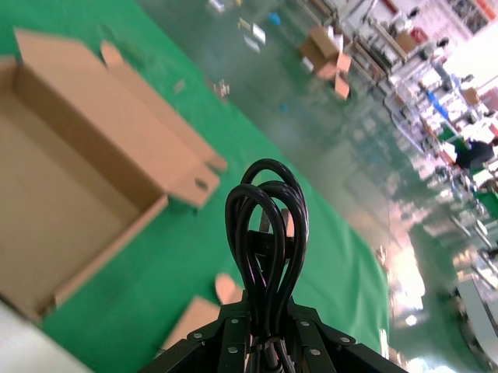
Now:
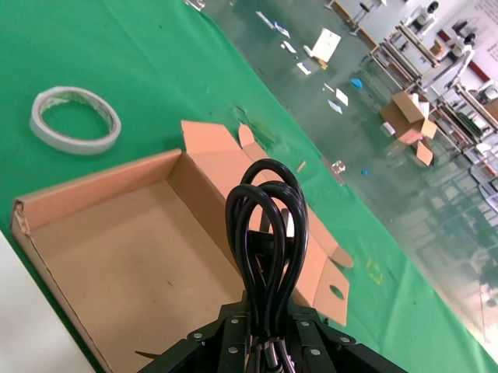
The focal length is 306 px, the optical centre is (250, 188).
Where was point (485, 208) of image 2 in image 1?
[397, 135]
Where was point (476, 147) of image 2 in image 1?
[389, 78]
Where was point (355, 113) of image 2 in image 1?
[275, 51]
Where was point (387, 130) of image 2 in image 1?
[306, 66]
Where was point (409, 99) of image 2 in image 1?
[324, 33]
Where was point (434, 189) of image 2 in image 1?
[355, 122]
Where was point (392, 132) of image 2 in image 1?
[311, 68]
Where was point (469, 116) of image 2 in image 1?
[382, 48]
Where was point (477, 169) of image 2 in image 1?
[390, 99]
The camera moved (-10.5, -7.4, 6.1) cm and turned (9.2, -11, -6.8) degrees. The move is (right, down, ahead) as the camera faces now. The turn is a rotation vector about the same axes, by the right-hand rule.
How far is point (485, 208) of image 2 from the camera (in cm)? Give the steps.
Match in image 1: (397, 135)
Lens distortion: small
With the camera's turn undone = (397, 135) rotated by (-9.2, 11, 6.8) degrees = (479, 205)
Parallax in x = 479 − 485 = -6 px, too small to triangulate
Depth by eye ≈ 535.6 cm
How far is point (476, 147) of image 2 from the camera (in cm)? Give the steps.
Match in image 1: (389, 78)
Lens distortion: small
With the camera's turn undone = (389, 78) rotated by (-9.2, 11, 6.8) degrees = (470, 143)
Parallax in x = 470 − 476 = -6 px, too small to triangulate
Depth by eye ≈ 582.0 cm
